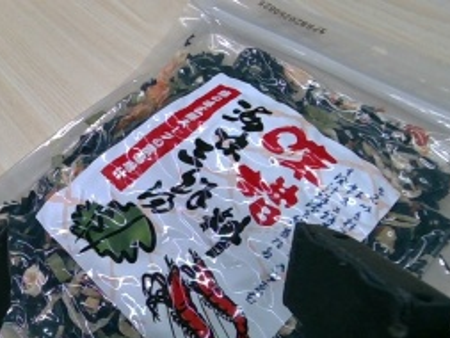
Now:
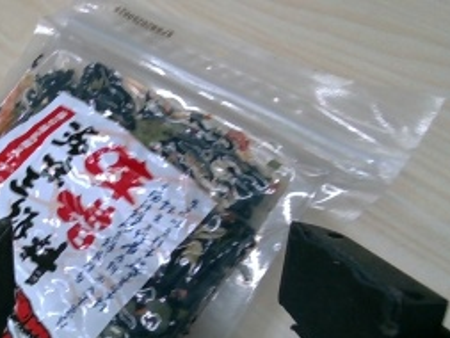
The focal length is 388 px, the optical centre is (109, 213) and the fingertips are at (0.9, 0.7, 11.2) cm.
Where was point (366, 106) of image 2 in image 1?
out of view
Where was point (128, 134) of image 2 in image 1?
[302, 117]
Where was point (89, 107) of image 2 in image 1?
[255, 89]
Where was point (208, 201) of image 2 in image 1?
[393, 191]
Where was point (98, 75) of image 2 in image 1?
[257, 60]
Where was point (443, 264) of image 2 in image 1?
out of view
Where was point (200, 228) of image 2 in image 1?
[391, 215]
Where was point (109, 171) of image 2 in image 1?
[289, 151]
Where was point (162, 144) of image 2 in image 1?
[337, 132]
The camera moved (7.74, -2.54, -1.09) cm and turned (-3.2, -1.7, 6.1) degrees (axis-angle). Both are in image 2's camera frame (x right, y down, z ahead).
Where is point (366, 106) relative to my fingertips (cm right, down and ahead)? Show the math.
Same point in image 1: out of view, so can't triangulate
Depth ~ 17.8 cm
Right of the camera = (x - centre x) * depth / focal length = (366 - 109) * 17.8 / 388 = 11.8 cm
Down from the camera = (y - centre y) * depth / focal length = (106 - 213) * 17.8 / 388 = -4.9 cm
Offset = (right, down, depth) - fingertips = (11.8, -4.9, 17.8) - (0.9, 0.7, 11.2) = (10.9, -5.6, 6.6) cm
Between the fingers? no
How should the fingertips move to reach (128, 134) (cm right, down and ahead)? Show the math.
Same point in image 1: (302, 117)
Lens distortion: small
Corrected for the turn = (302, 117) rotated by (3.2, 1.7, -6.1) degrees = (307, 71)
Disparity in x = 307 - 128 = 179 px
Pixels from centre = 307 - 109 = 198 px
Depth = (focal length * move right - pixels from centre * move ahead) / disparity = (388 * 7.74 - 198 * (-1.09)) / 179 = (3003.12 - (-215.82)) / 179 = 3218.94 / 179 = 18.0 cm
Right of the camera = (x - centre x) * depth / focal length = (128 - 109) * 18.0 / 388 = 0.9 cm
Down from the camera = (y - centre y) * depth / focal length = (134 - 213) * 18.0 / 388 = -3.7 cm
Offset = (right, down, depth) - fingertips = (0.9, -3.7, 18.0) - (0.9, 0.7, 11.2) = (0.0, -4.4, 6.8) cm
Between the fingers? no
